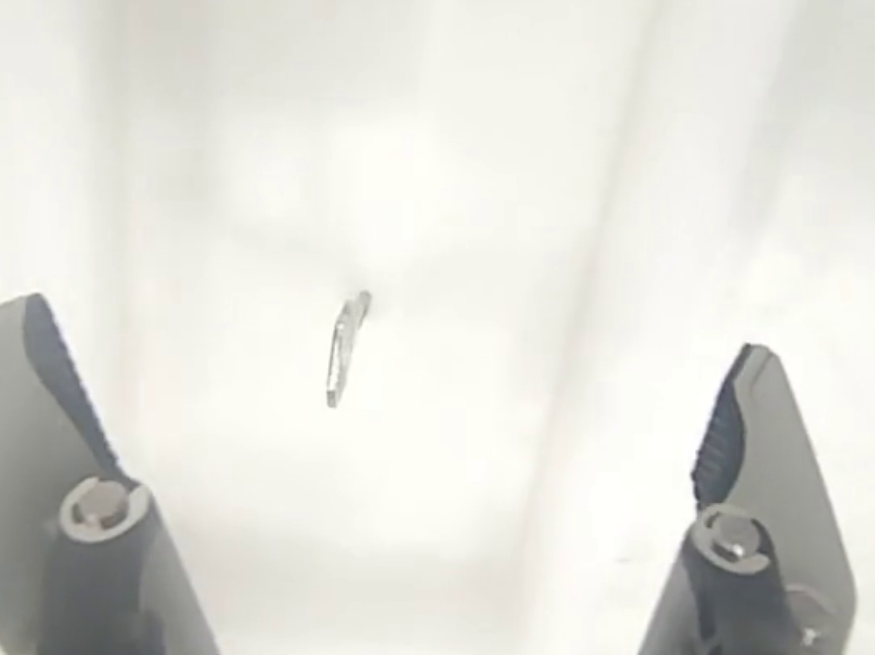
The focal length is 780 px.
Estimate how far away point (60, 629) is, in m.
0.08
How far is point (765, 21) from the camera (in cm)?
19.5
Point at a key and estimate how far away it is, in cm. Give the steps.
Location: (343, 348)
Endpoints: (326, 401), (359, 292)
Span in the image = sqrt((359 - 326)^2 + (401 - 292)^2) = 114 px
Actual span ≈ 3.5 cm
Distance = focal length * actual span / span in the image = 780 * 3.5 / 114 = 23.9 cm
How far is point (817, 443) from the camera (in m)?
0.25
